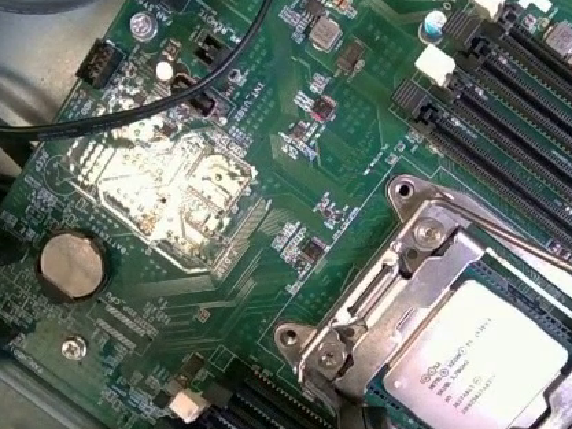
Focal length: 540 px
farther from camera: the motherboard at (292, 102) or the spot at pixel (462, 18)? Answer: The more distant is the motherboard at (292, 102).
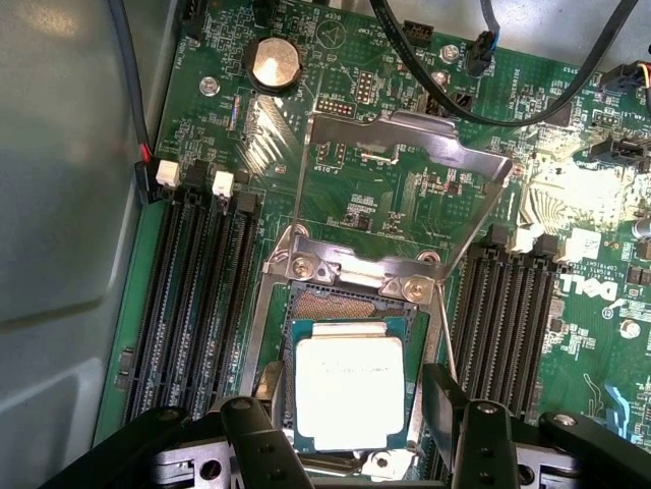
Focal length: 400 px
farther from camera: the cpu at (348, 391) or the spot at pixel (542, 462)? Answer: The more distant is the cpu at (348, 391).
